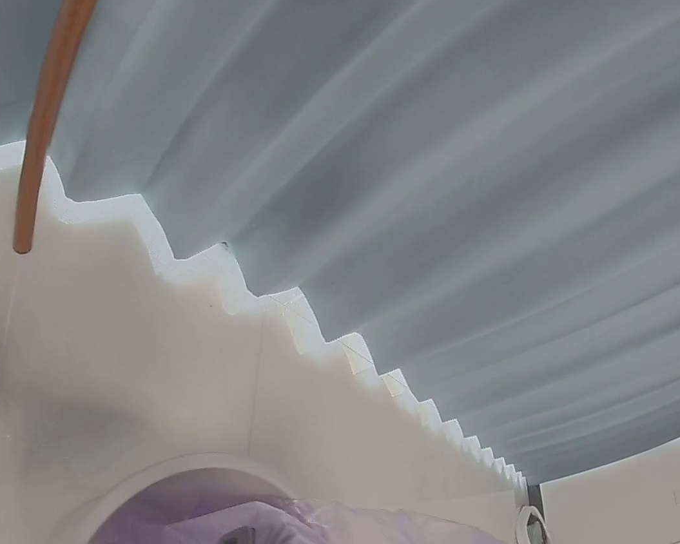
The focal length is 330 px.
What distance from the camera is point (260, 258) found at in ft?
1.966

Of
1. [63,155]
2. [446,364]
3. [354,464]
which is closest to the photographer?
[63,155]

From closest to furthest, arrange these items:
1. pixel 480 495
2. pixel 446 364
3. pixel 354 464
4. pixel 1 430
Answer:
pixel 1 430, pixel 354 464, pixel 446 364, pixel 480 495

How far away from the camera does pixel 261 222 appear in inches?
23.18

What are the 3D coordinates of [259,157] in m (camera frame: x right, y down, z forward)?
(-0.098, -0.152, 0.432)

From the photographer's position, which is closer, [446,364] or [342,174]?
[342,174]

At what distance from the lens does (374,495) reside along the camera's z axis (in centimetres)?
63.3

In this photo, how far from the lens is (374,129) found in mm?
478

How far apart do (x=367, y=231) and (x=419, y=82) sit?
239 mm

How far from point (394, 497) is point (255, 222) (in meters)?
0.678

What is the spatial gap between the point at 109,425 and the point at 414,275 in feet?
1.808

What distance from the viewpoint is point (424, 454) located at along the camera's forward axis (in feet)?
2.944

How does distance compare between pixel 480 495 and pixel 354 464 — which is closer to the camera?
pixel 354 464

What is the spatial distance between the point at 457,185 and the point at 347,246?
0.683 ft

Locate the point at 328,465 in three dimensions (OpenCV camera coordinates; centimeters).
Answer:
(-0.8, 36.3, 57.4)

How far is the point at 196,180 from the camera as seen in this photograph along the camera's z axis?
477 mm

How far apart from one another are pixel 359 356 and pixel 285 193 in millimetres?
487

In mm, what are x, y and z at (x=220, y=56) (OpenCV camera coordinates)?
(-138, -295, 406)

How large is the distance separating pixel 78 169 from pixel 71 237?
0.107 m

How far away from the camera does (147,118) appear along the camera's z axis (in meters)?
0.415

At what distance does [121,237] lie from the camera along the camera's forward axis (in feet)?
1.602

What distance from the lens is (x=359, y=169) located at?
0.502 meters
